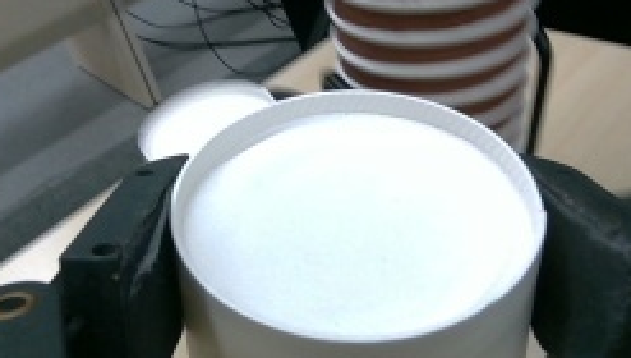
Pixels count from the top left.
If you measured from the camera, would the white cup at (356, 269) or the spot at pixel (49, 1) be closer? The white cup at (356, 269) is the nearer one.
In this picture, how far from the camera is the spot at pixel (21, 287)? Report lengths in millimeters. About 69 millimeters.
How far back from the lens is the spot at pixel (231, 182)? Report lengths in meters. Close to 0.090 meters.
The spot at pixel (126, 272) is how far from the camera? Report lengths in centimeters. Somewhere near 7.1 centimeters.
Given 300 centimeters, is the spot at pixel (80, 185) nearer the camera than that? yes
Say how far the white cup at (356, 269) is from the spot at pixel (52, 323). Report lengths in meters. Approximately 0.039 meters.
